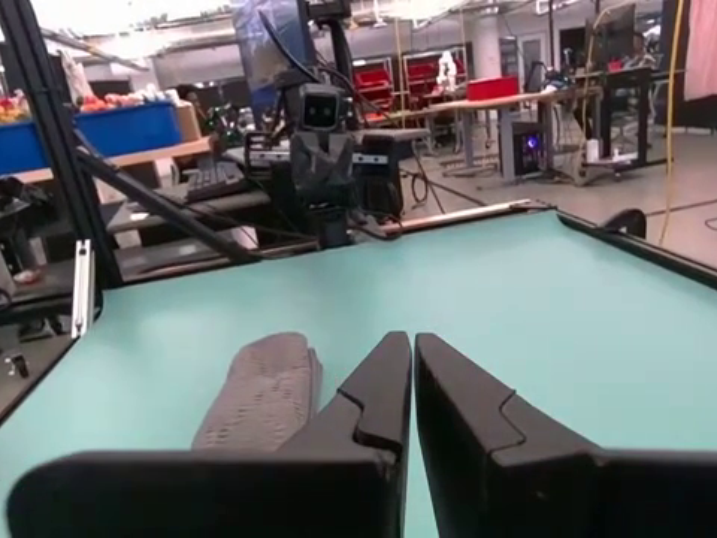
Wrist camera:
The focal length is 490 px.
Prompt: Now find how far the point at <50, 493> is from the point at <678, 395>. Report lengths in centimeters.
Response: 42.7 cm

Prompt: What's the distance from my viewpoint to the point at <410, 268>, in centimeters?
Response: 71.2 cm

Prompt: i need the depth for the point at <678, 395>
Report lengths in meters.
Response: 0.361 m

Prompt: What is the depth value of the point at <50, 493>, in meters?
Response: 0.036 m

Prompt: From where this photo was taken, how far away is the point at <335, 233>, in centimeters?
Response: 82.0 cm

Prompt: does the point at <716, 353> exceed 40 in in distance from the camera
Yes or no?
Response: no

